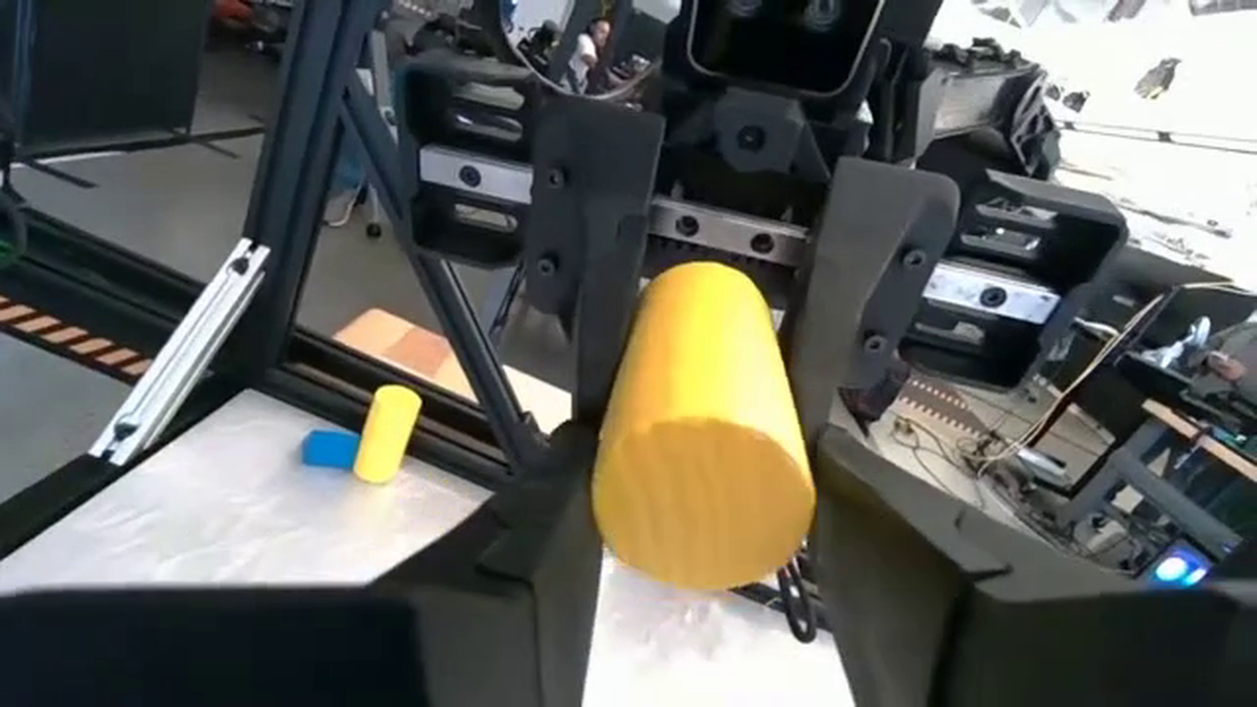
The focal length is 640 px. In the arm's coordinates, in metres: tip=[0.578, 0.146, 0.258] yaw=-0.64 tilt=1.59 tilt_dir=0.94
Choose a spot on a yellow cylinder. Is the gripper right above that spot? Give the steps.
Yellow cylinder: pixel (704, 491)
Going straight down, the gripper lands at: (688, 458)
Gap right in the picture ≈ -0.003 m
Gap up in the picture ≈ -0.024 m
Picture right, in the arm's axes = (cos(yaw), sin(yaw)) = (cos(-0.64), sin(-0.64)) = (0.802, -0.597)
Picture up, in the arm's axes = (-sin(yaw), cos(yaw)) = (0.597, 0.802)
Move = gap right × picture right + gap up × picture up = -0.003 × (0.802, -0.597) + (-0.024) × (0.597, 0.802) = (-0.017, -0.017) m
Target = tip + move = (0.578, 0.146) + (-0.017, -0.017) = (0.561, 0.129) m
Distance to move = √((-0.017)² + (-0.017)²) = 0.024 m
Lined up (within 0.02 m)? 0.024 ≥ 0.02, so no
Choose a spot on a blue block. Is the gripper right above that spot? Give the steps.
Blue block: pixel (328, 448)
Going straight down, the gripper lands at: (688, 458)
Gap right in the picture ≈ -0.126 m
Gap up in the picture ≈ 0.270 m
Picture right, in the arm's axes = (cos(yaw), sin(yaw)) = (cos(-0.64), sin(-0.64)) = (0.802, -0.597)
Picture up, in the arm's axes = (-sin(yaw), cos(yaw)) = (0.597, 0.802)
Move = gap right × picture right + gap up × picture up = -0.126 × (0.802, -0.597) + 0.270 × (0.597, 0.802) = (0.060, 0.292) m
Target = tip + move = (0.578, 0.146) + (0.060, 0.292) = (0.638, 0.438) m
Distance to move = √(0.060² + 0.292²) = 0.298 m
Lined up (within 0.02 m)? 0.298 ≥ 0.02, so no
